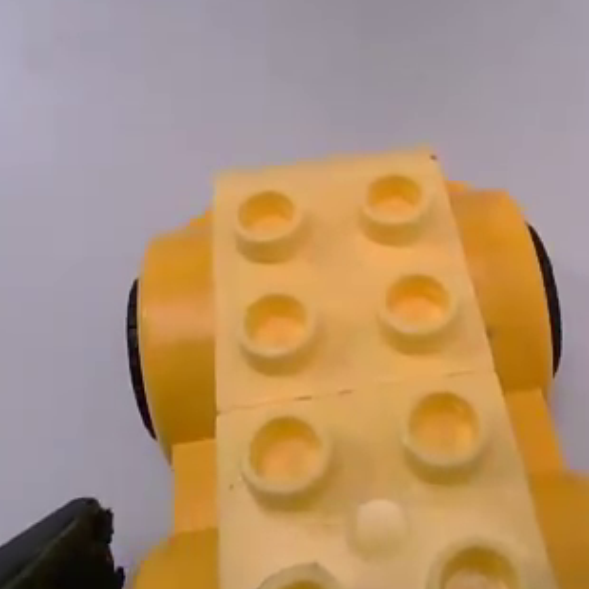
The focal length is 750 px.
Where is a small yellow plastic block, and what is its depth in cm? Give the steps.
Location: (384, 580)
Opposite edges: (220, 552), (541, 540)
Apparent size = √((541 − 220)² + (552 − 540)²) = 321 px
Actual size ≈ 3.1 cm
Depth = focal length × actual size ÷ apparent size = 750 × 3.1 ÷ 321 = 7.2 cm
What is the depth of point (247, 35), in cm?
19.2
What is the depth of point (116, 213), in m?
0.156
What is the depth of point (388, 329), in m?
0.085
